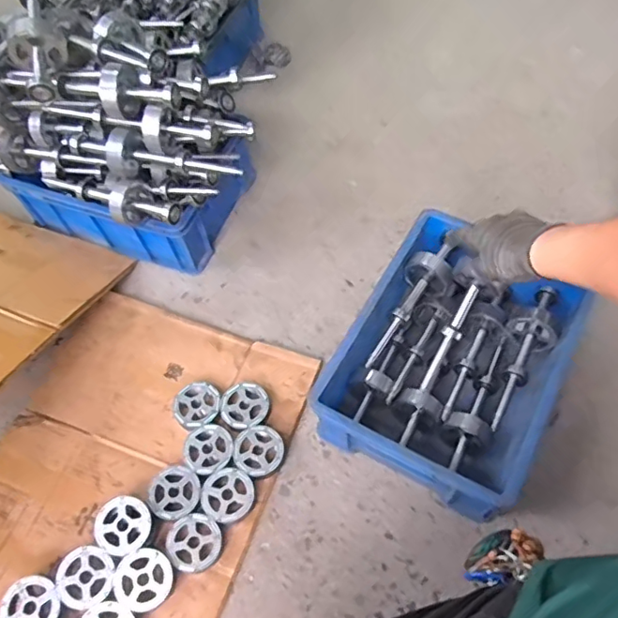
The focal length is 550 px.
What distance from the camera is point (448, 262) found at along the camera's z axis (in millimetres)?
851

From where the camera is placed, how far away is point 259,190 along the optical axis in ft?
3.798

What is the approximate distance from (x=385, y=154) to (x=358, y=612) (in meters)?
0.895

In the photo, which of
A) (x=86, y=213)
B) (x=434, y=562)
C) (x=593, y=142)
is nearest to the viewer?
(x=434, y=562)

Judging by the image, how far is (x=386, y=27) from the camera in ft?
4.334

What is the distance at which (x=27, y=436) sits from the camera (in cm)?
91.4

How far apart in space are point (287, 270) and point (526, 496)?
1.870ft

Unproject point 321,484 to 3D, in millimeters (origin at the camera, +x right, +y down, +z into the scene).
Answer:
(19, 270, 830)

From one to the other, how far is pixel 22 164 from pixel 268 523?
75.3cm

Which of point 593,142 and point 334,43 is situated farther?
point 334,43

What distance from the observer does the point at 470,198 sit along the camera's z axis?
1.131 meters

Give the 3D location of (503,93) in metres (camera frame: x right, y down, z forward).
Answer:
(0.416, -0.461, 1.179)

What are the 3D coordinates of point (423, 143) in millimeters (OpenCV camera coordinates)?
(253, -364, 1216)

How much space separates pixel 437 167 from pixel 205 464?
2.564ft

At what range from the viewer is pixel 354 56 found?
1.335 meters

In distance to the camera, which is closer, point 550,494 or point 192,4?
point 550,494

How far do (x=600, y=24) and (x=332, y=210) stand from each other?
2.804ft

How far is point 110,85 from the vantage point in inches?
31.61

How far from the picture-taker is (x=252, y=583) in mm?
772

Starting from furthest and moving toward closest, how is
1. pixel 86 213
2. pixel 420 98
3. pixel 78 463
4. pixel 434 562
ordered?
pixel 420 98
pixel 86 213
pixel 78 463
pixel 434 562

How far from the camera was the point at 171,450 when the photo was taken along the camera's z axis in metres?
0.876

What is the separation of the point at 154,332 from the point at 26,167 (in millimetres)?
370

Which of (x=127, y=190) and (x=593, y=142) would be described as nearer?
(x=127, y=190)
